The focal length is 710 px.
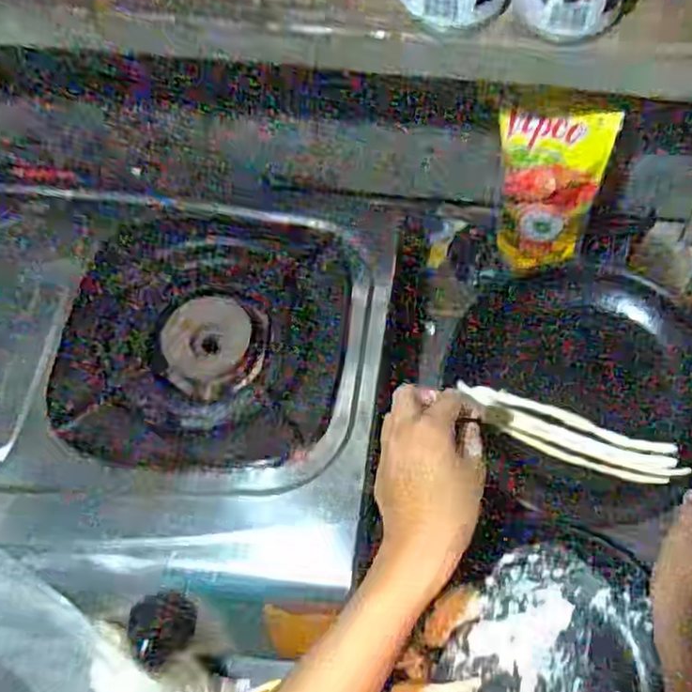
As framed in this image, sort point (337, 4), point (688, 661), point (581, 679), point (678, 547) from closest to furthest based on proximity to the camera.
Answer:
1. point (688, 661)
2. point (678, 547)
3. point (581, 679)
4. point (337, 4)

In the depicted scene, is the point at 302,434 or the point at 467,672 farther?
the point at 302,434

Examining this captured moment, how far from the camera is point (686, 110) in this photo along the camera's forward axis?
1.734ft

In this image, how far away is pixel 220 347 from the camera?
604 mm

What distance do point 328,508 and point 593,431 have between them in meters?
0.244

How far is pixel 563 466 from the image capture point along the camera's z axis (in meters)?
0.599

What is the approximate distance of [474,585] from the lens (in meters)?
0.563

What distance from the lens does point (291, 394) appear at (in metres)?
0.610

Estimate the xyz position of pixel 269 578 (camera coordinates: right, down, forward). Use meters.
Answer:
(-0.058, 0.187, 0.572)

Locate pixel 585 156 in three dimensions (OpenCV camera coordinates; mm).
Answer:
(192, -150, 554)

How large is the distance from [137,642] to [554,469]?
1.157 feet

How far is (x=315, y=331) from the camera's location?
24.17 inches

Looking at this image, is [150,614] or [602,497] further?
[602,497]

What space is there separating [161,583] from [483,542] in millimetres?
250

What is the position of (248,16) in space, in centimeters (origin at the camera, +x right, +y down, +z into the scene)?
(-6.8, -24.6, 57.5)

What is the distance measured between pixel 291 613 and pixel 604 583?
25.6cm

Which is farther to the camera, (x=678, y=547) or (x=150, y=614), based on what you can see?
(x=150, y=614)

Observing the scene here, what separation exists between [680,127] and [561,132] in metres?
0.093

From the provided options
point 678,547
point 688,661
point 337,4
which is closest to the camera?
point 688,661

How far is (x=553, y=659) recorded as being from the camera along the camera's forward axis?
536 mm

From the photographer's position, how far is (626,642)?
525mm

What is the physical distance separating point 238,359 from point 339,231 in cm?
13.7

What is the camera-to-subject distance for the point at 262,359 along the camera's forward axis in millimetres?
608
